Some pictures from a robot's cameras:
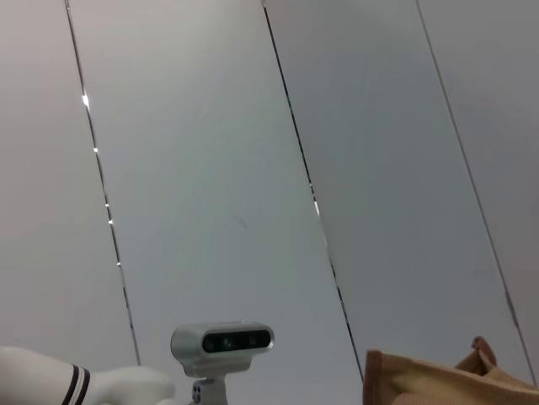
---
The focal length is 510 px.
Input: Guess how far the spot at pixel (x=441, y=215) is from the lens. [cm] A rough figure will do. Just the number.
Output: 73
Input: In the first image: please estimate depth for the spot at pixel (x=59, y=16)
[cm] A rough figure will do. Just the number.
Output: 93
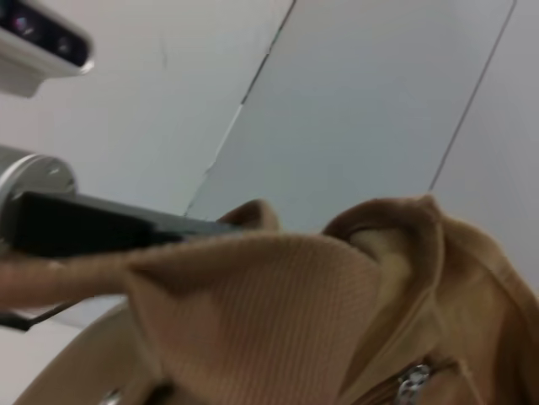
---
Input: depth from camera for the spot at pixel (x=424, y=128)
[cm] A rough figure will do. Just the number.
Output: 65
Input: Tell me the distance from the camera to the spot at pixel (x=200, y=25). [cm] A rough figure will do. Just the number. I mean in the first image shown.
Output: 104
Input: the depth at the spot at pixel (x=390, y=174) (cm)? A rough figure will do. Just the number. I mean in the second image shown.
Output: 65
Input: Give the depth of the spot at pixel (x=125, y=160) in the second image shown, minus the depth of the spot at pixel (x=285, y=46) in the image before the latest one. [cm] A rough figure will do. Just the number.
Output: -27
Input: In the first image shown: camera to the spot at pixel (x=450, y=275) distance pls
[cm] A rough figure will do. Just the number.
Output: 74
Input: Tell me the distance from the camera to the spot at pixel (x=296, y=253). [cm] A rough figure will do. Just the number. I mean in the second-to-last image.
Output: 100
